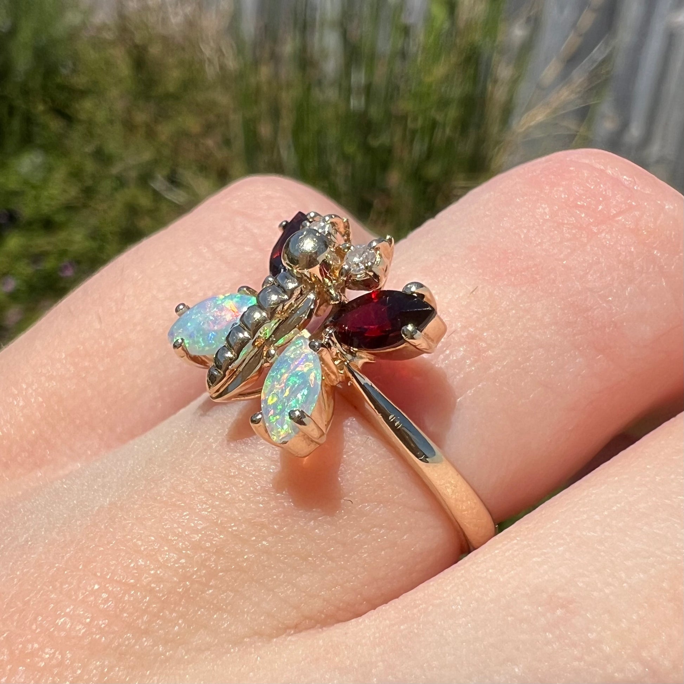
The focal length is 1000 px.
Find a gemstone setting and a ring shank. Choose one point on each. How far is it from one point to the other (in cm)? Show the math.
Gemstone setting: pixel (290, 389), depth ~ 5.4 cm
Ring shank: pixel (423, 458), depth ~ 5.5 cm
Offset across the image ~ 0.8 cm
Depth offset = 5.5 - 5.4 = 0.1 cm
Total distance = sqrt(offset across the image**2 + depth offset**2) = sqrt(0.8**2 + 0.1**2) = 0.8 cm
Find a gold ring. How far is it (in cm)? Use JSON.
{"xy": [324, 351], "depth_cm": 5.6}
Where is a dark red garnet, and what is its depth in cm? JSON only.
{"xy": [380, 318], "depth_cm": 5.4}
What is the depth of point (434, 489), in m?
0.06
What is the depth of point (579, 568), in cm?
5.2
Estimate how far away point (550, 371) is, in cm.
5.9
